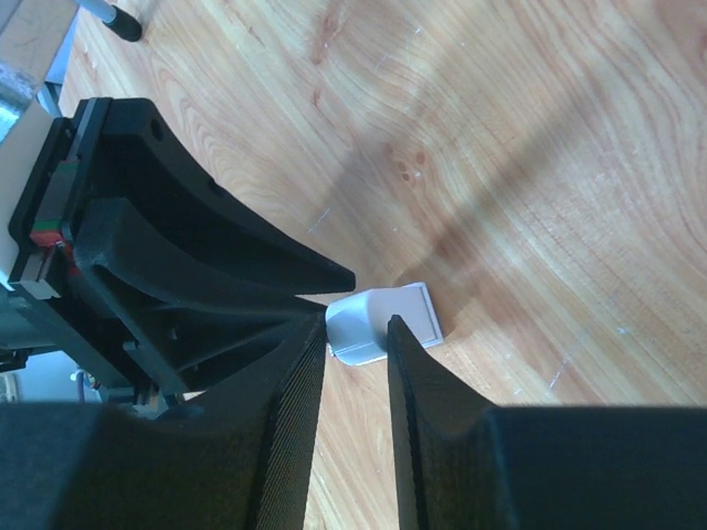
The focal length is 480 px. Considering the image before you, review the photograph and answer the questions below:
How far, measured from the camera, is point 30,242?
134mm

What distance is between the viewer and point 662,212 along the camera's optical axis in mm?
150

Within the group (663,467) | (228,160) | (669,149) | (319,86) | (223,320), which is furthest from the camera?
(228,160)

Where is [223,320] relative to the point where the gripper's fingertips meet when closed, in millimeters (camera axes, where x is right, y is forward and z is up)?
(-52, 42, -4)

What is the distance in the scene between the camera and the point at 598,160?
0.162m

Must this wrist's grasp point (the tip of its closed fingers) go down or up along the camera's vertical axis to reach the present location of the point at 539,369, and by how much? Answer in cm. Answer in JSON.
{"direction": "down", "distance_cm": 2.2}

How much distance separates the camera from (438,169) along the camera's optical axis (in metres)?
0.207

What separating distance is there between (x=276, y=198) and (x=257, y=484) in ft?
0.766

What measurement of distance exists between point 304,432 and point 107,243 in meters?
0.075

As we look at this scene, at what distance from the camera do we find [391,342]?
11.9 centimetres

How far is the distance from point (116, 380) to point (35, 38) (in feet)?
0.410

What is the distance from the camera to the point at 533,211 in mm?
179

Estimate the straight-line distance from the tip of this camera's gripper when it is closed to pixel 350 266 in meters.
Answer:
0.100

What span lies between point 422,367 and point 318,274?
0.415ft

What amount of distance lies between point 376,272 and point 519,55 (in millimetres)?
115

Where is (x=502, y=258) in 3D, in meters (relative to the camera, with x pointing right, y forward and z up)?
(0.060, 0.190, 0.002)

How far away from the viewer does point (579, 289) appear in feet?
0.556

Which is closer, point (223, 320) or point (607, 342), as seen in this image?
point (607, 342)

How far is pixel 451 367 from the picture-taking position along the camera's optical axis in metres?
0.209

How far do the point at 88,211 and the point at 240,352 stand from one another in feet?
0.309

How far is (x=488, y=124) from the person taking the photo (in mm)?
189

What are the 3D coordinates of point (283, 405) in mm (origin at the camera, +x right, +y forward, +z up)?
(-12, 82, -24)

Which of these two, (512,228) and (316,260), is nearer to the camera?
(512,228)

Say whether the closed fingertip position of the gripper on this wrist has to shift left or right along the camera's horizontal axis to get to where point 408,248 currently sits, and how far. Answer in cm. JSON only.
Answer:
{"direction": "right", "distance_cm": 2.5}

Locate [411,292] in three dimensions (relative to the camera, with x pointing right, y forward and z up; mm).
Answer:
(24, 195, -11)

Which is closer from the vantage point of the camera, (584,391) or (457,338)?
(584,391)

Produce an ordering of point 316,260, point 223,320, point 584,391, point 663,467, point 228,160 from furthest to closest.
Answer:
point 228,160, point 316,260, point 223,320, point 584,391, point 663,467
